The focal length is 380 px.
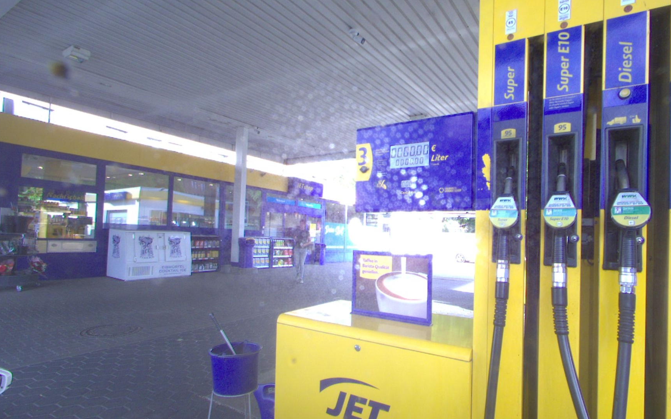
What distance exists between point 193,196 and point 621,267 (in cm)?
1816

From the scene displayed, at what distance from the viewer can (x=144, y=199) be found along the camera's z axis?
1556 cm

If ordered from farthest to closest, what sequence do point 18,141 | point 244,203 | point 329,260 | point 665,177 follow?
point 329,260
point 244,203
point 18,141
point 665,177

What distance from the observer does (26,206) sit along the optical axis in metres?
8.91

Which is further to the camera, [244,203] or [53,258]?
[244,203]

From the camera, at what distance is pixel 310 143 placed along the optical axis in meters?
14.6

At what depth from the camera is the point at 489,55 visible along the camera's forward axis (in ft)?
3.87

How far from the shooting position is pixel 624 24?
102 cm

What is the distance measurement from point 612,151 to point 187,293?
8613 mm

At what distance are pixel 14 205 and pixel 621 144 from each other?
10.7 meters

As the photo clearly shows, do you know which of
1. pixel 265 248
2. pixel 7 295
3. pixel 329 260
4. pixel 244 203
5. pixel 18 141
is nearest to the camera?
pixel 7 295

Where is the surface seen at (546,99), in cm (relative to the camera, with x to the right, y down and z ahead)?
(74, -37, 133)

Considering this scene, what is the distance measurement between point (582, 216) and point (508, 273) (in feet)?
25.2

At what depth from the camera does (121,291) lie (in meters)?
8.17

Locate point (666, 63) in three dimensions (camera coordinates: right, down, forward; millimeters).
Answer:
(1014, -432, 1148)

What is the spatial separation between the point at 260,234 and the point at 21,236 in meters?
7.34

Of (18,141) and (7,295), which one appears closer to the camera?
(7,295)

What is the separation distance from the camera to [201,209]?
17.9 meters

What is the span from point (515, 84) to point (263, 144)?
1455 centimetres

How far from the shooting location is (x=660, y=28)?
43.2 inches

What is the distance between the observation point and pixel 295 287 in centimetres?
1031

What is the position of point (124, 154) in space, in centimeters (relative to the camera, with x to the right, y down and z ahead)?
(-555, -137, 1033)

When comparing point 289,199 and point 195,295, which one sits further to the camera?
point 289,199
